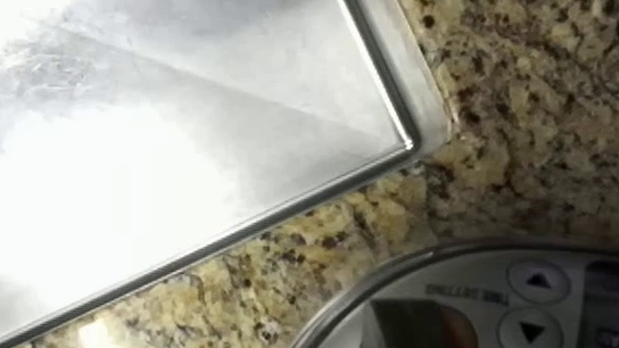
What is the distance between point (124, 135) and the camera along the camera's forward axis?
51.5 centimetres

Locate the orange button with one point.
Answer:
(460, 337)

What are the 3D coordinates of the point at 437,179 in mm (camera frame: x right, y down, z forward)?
(54, 3, 363)

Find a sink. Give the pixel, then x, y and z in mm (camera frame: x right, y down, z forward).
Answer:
[151, 195], at (-98, 13, 513)

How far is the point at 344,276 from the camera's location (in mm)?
361

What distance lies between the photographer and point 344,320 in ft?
0.694

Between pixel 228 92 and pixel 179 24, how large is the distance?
0.051m

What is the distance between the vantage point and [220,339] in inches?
14.26

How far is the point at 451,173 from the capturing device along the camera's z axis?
0.363 metres

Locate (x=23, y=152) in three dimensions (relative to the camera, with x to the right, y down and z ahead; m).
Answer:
(-0.179, -0.013, 0.516)

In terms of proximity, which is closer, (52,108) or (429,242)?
(429,242)

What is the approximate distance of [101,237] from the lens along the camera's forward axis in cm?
51.2

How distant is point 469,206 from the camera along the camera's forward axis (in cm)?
36.3

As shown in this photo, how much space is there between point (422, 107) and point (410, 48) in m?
0.071

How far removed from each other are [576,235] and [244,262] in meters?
0.142

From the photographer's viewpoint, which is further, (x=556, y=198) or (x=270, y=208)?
(x=270, y=208)

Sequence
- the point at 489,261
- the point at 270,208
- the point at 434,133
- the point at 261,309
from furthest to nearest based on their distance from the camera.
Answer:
the point at 270,208 → the point at 434,133 → the point at 261,309 → the point at 489,261

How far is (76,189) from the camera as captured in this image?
0.514 meters

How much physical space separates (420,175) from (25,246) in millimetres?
275
